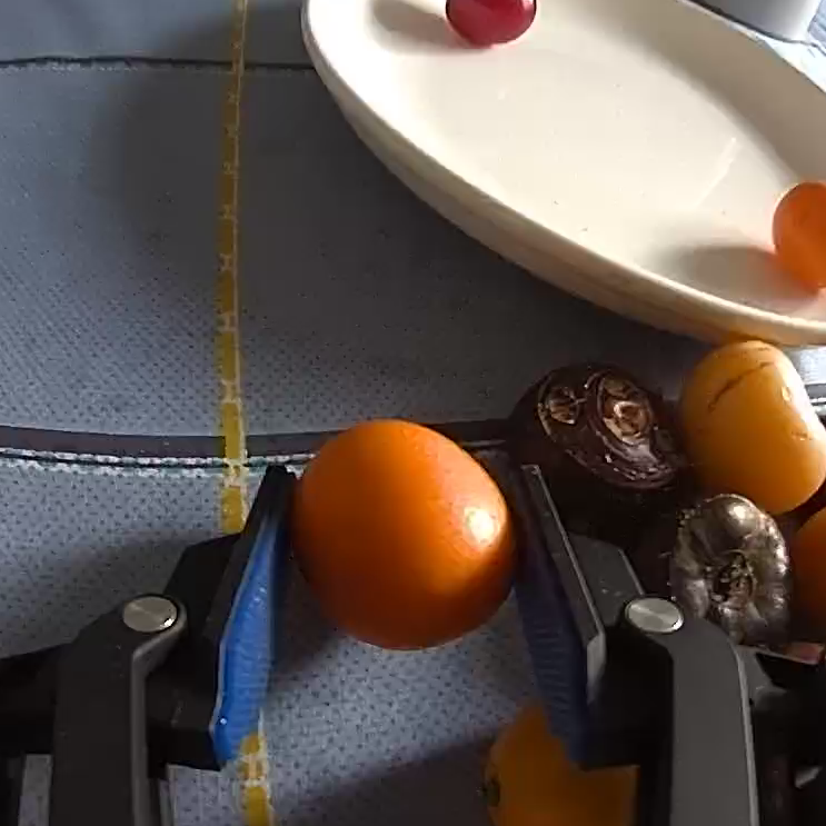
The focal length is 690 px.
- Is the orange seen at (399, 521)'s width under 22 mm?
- Nope
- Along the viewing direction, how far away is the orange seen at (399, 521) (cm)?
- 9.7 cm
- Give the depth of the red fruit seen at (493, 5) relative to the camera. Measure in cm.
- 25.7 cm
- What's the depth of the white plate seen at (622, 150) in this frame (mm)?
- 248 mm
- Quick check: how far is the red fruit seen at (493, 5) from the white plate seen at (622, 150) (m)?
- 0.080 m
